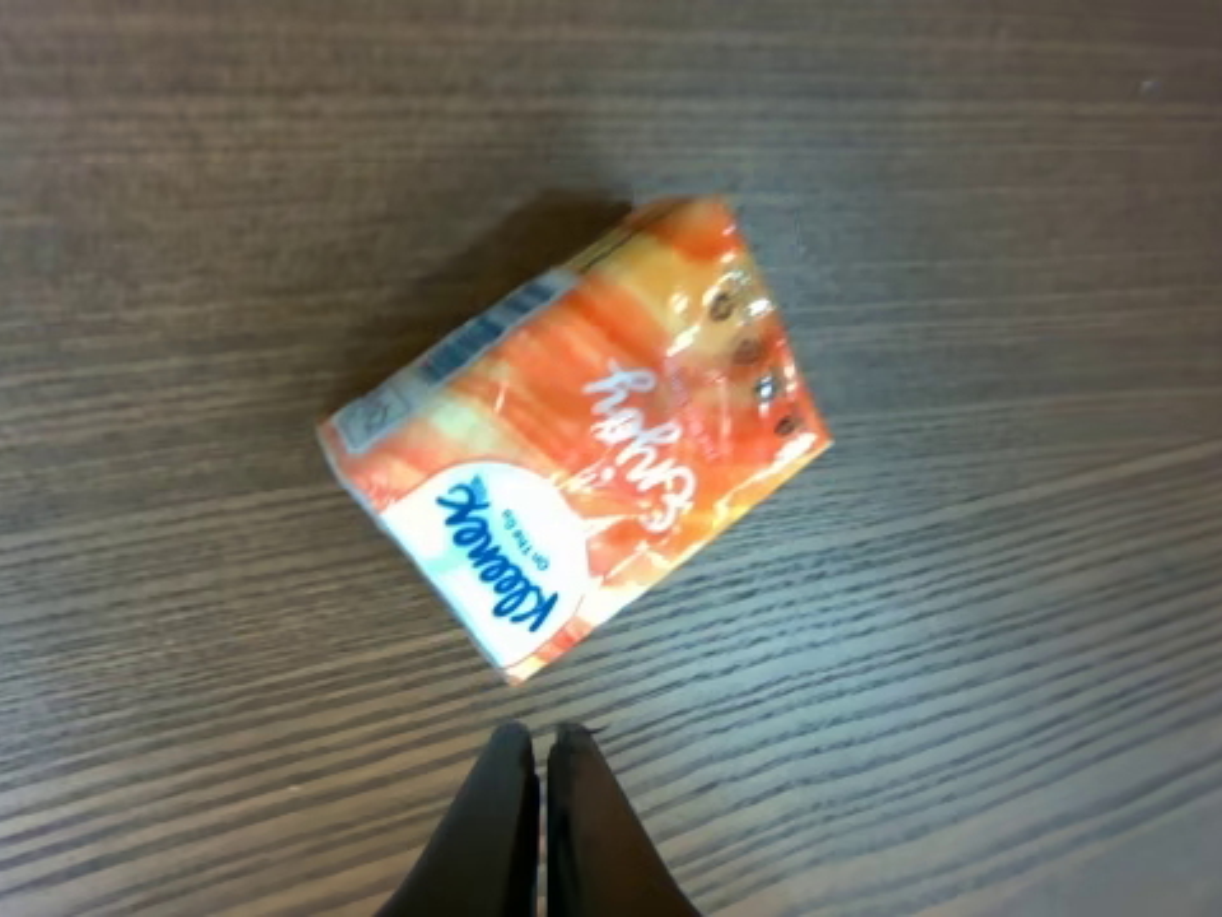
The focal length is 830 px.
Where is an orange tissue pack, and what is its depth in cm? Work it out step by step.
Position in the image: (576, 436)
Endpoints: (412, 559), (775, 308)
Span in pixels = sqrt((775 - 412)**2 + (559 - 308)**2) = 441 px
True span ~ 7.2 cm
Depth = focal length * true span / span in pixels = 830 * 7.2 / 441 = 13.6 cm
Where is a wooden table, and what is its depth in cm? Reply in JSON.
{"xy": [39, 230], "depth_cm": 12.3}
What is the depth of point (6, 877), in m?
0.148
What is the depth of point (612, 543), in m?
0.138
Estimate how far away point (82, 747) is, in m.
0.146
